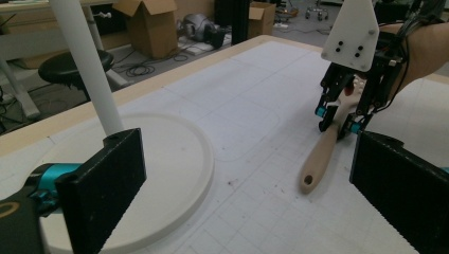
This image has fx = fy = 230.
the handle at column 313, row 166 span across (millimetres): 21
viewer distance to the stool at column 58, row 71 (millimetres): 971
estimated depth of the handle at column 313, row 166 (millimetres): 264
